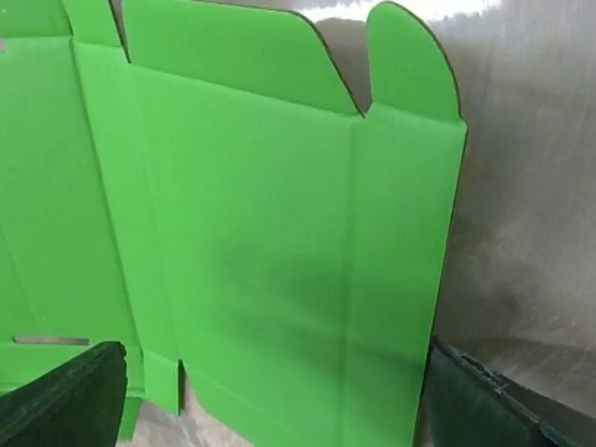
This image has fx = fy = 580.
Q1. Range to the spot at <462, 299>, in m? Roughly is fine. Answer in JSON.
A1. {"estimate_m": 0.16}

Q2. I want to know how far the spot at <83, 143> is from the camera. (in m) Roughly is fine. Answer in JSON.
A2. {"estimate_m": 0.19}

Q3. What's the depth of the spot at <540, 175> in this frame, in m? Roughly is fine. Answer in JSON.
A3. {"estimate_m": 0.14}

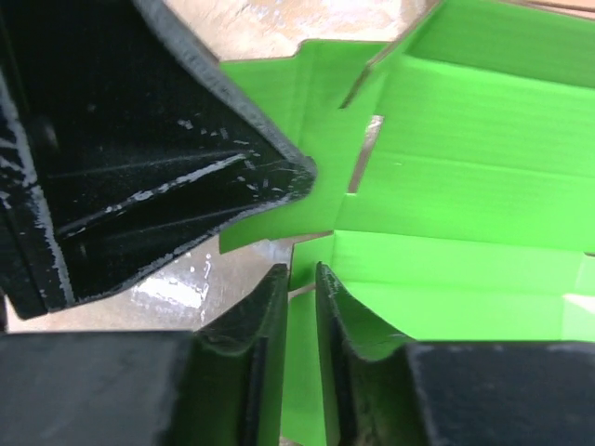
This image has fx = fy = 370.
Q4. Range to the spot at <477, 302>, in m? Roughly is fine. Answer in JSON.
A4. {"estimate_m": 0.18}

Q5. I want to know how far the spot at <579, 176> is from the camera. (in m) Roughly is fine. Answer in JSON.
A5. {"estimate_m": 0.14}

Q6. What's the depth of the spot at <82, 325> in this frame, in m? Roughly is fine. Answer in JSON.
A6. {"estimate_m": 0.18}

